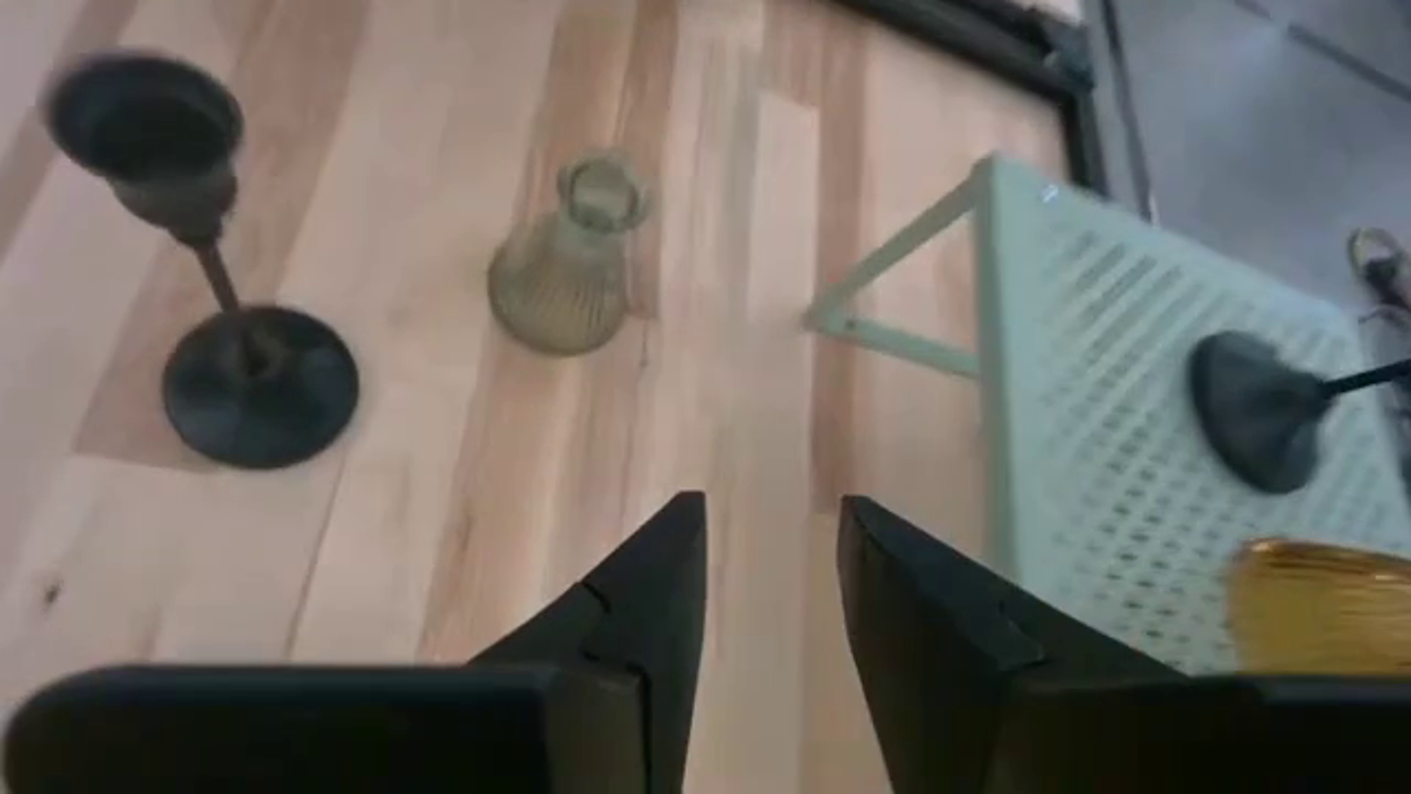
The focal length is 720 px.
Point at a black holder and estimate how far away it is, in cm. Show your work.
Position in the image: (1262, 400)
Opposite edges: (1279, 492), (1298, 372)
Apparent size = √((1298 − 1279)² + (492 − 372)²) = 121 px
Physical size ≈ 4.8 cm
Depth = focal length × physical size ÷ apparent size = 720 × 4.8 ÷ 121 = 28.6 cm
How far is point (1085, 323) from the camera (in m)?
0.271
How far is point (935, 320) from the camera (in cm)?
45.5
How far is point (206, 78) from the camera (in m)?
0.155
